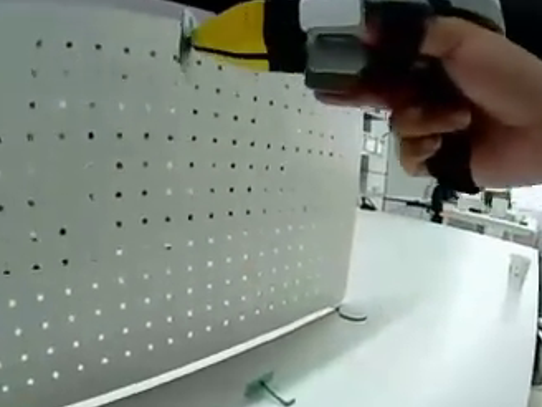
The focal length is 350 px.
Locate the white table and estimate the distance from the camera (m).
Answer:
(374, 364), 0.403 m

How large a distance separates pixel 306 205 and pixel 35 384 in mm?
386

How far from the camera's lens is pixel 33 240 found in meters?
0.228

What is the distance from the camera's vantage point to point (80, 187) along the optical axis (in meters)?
0.254

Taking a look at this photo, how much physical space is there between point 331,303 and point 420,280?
338mm

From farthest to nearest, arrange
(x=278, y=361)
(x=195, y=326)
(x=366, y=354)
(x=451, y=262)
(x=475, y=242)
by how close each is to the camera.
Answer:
(x=475, y=242) > (x=451, y=262) > (x=366, y=354) > (x=278, y=361) > (x=195, y=326)

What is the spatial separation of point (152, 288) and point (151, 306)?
19 millimetres

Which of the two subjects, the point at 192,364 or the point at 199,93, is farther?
the point at 192,364

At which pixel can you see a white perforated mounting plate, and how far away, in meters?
(61, 199), 0.243 meters

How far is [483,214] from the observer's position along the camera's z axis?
3.297 meters

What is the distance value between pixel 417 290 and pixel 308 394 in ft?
1.530

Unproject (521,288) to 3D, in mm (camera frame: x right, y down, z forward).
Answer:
(709, 195, 777)

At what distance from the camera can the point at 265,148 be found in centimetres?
40.2

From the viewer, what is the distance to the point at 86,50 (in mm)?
240

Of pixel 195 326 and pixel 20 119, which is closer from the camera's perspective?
pixel 20 119

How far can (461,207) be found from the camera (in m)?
3.508

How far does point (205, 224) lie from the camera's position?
0.353 m

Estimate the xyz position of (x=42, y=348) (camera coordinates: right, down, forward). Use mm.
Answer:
(-197, 116, 233)

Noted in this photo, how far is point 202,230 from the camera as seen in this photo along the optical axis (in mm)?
352
